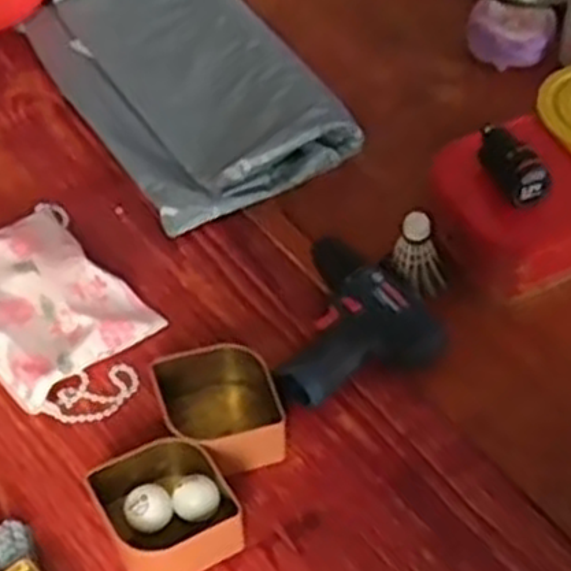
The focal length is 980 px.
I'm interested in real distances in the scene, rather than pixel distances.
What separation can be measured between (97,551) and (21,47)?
676 mm

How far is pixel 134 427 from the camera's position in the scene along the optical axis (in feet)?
2.931

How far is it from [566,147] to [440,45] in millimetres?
282

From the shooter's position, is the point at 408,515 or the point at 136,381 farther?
the point at 136,381

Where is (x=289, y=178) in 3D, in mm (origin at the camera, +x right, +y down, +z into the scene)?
(5, -110, 1053)

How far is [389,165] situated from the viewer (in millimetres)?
1113

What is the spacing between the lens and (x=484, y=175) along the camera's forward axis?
946mm

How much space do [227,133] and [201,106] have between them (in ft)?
0.178

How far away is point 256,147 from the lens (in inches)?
40.96

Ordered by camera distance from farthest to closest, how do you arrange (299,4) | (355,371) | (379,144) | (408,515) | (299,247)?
1. (299,4)
2. (379,144)
3. (299,247)
4. (355,371)
5. (408,515)

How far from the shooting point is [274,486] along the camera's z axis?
2.769 ft

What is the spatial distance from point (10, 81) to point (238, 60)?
0.273 m

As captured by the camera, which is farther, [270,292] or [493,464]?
[270,292]

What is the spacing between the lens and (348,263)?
96.5cm

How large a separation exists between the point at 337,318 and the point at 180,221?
8.31 inches

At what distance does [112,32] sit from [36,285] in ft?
1.322

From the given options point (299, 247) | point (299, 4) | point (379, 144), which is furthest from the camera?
point (299, 4)

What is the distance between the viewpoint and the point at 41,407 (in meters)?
0.890

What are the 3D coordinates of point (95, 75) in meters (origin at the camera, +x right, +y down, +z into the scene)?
(-0.218, -0.238, 1.192)

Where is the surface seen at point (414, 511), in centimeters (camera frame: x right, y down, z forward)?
(11.1, 19.5, 83.0)

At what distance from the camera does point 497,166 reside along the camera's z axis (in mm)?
903

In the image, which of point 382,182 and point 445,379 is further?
point 382,182

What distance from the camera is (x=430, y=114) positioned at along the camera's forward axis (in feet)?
3.781
